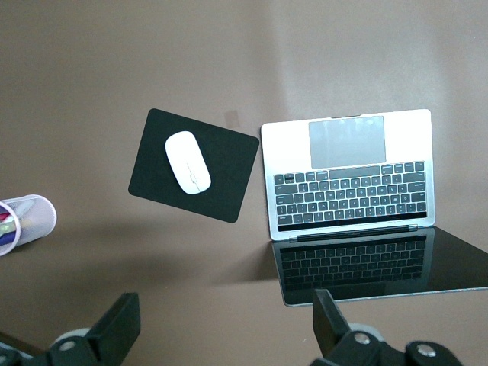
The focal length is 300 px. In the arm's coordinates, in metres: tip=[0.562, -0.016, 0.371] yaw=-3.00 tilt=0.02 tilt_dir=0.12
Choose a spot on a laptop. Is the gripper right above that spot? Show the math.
Laptop: at (354, 174)
Going straight down, the gripper lands at: (244, 202)
Offset right in the picture ~ 0.199 m
Offset up in the picture ~ 0.047 m
Picture right, in the arm's axes = (cos(yaw), sin(yaw)) = (cos(-3.00), sin(-3.00)) = (-0.990, -0.141)
Picture up, in the arm's axes = (-sin(yaw), cos(yaw)) = (0.141, -0.990)
Move = offset right * picture right + offset up * picture up = 0.199 * (-0.990, -0.141) + 0.047 * (0.141, -0.990) = (-0.190, -0.075) m
Target = tip + move = (0.562, -0.016) + (-0.190, -0.075) = (0.372, -0.091) m
Distance to move = sqrt((-0.190)**2 + (-0.075)**2) = 0.204 m
Lined up (within 0.02 m)? 0.204 >= 0.02, so no
